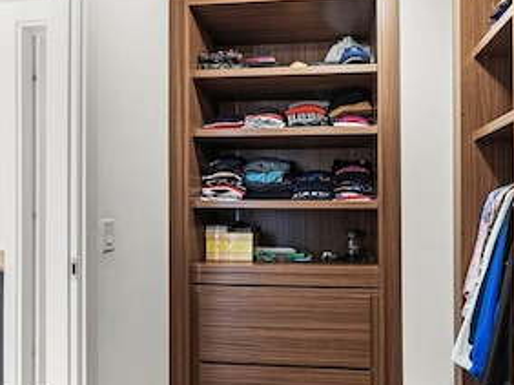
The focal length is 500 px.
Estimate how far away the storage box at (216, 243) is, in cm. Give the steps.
Endpoints: (217, 224), (217, 262)
Actual size ≈ 19.2 cm
Size in pixels = 262 - 224 = 38 px
Distance from the camera = focal length * actual size / size in pixels = 500 * 19.2 / 38 = 252.6 cm
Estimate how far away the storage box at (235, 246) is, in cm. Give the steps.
Endpoints: (217, 246), (254, 246)
Actual size ≈ 18.6 cm
Size in pixels = 254 - 217 = 37 px
Distance from the camera = focal length * actual size / size in pixels = 500 * 18.6 / 37 = 251.4 cm
